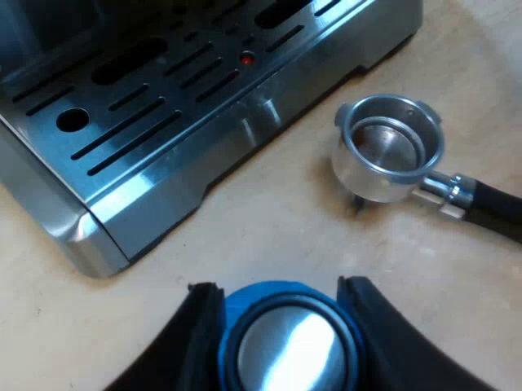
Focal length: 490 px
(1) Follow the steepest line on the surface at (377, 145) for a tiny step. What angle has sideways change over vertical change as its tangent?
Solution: about 81 degrees
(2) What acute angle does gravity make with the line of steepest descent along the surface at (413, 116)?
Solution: about 14 degrees
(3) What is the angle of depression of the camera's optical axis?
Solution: about 58 degrees
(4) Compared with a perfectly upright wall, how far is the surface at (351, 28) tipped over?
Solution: about 52 degrees
